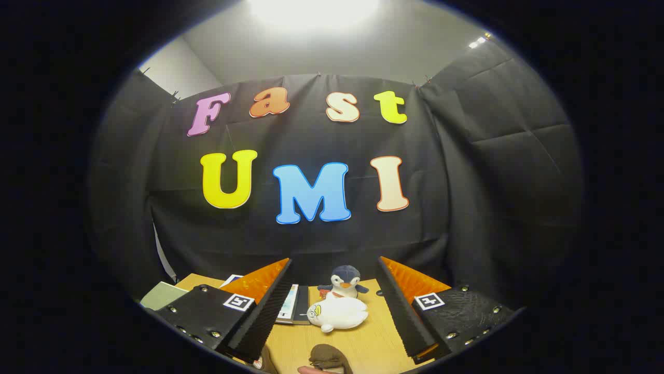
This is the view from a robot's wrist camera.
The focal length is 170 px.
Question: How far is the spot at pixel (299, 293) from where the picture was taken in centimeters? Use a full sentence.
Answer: The z-distance from the camera to the spot at pixel (299, 293) is 54.3cm.

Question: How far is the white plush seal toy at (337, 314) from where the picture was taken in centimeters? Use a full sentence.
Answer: The z-distance from the camera to the white plush seal toy at (337, 314) is 36.3cm.

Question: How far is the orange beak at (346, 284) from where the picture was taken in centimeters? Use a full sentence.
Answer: The z-distance from the camera to the orange beak at (346, 284) is 46.3cm.

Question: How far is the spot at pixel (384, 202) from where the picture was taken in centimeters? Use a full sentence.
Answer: The z-distance from the camera to the spot at pixel (384, 202) is 78.3cm.

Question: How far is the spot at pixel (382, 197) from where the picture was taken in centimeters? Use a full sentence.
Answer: The z-distance from the camera to the spot at pixel (382, 197) is 78.3cm.

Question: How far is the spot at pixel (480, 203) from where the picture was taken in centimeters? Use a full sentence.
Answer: The z-distance from the camera to the spot at pixel (480, 203) is 55.8cm.

